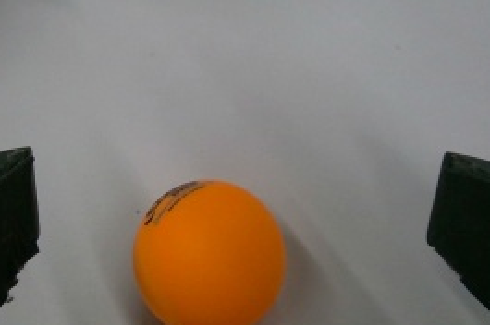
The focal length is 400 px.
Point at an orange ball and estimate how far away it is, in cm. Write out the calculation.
Position in the image: (209, 246)
Endpoints: (134, 259), (283, 259)
Size in the image = 283 - 134 = 149 px
Real size ~ 3.7 cm
Distance from the camera = focal length * real size / size in the image = 400 * 3.7 / 149 = 9.9 cm
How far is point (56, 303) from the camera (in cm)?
12.2
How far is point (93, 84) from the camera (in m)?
0.170
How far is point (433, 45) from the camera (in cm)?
16.5
